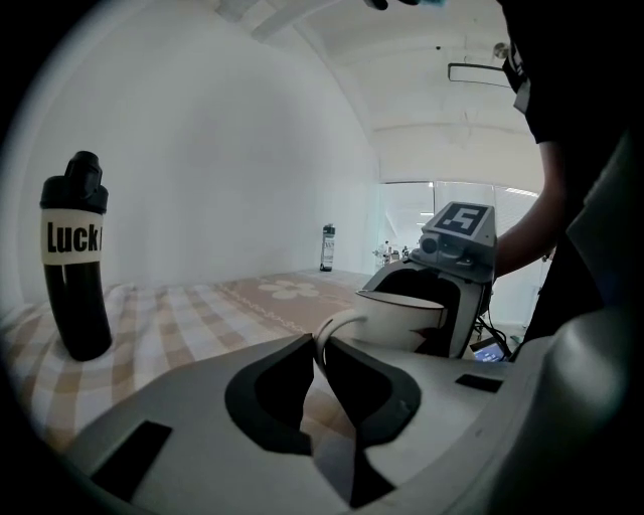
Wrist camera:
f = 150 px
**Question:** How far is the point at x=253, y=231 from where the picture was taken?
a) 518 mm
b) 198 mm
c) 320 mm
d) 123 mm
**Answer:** a

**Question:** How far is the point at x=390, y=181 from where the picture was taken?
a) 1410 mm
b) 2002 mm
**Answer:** b

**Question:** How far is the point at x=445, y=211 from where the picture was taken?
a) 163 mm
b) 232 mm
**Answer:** a

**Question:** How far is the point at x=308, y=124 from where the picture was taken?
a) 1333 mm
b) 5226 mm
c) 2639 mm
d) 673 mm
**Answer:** d

